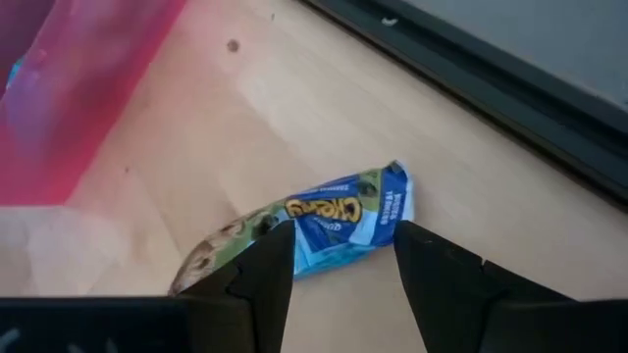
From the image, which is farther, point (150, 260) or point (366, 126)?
point (150, 260)

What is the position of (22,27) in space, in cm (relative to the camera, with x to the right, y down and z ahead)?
(-29.8, -15.4, 32.0)

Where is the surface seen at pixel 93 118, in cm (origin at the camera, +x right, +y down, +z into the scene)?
(-17.4, -4.8, 24.6)

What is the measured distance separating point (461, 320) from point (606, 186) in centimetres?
7.2

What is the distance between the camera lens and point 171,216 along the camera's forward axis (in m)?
0.21

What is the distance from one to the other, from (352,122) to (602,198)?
0.328 ft

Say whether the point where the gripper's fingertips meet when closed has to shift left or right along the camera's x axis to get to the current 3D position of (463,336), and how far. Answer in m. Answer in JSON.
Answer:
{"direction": "right", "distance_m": 0.021}

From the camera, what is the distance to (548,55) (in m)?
0.12

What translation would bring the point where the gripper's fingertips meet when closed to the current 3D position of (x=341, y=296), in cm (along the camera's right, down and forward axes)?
(0.1, 3.3, 3.1)

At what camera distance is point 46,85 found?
0.700 feet

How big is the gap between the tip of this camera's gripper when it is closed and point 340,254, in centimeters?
2.0

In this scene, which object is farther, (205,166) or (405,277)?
(205,166)

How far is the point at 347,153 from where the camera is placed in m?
0.15

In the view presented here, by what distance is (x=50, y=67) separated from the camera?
0.21 meters

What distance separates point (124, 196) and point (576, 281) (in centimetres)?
26.6

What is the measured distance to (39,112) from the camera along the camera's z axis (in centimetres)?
21.8

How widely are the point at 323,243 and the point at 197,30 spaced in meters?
0.20

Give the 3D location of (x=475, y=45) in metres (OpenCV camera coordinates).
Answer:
(0.063, -0.053, 0.124)

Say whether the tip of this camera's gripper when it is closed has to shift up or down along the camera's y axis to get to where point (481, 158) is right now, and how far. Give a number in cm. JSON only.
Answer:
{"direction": "up", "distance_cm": 2.7}

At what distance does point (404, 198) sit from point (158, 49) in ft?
0.78

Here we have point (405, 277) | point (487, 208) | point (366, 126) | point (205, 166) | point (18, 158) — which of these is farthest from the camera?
point (18, 158)

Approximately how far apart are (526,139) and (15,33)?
0.45 m

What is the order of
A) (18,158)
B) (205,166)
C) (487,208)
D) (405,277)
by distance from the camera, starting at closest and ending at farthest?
(405,277), (487,208), (205,166), (18,158)

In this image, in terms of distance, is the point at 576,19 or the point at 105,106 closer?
the point at 576,19

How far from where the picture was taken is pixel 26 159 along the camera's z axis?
22.8 centimetres

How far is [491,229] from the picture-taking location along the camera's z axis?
11.9 cm

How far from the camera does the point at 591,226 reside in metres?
0.10
